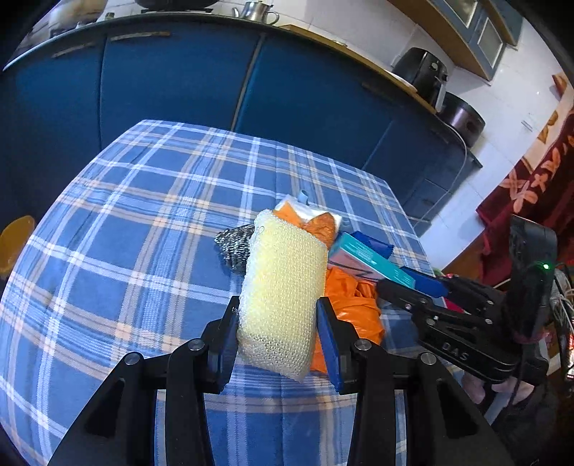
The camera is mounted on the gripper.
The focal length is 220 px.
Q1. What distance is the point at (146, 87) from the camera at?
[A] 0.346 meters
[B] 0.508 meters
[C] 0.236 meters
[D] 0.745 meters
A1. [A] 0.346 meters

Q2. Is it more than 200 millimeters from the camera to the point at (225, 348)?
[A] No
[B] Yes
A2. [A] No

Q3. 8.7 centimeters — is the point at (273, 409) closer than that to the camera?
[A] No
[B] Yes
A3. [A] No

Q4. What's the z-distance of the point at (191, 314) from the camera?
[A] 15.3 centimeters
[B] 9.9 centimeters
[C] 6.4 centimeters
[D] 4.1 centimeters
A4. [A] 15.3 centimeters

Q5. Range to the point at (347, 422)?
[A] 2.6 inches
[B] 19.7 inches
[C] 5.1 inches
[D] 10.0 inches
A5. [C] 5.1 inches

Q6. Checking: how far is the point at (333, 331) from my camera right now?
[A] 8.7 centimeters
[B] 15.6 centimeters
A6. [A] 8.7 centimeters

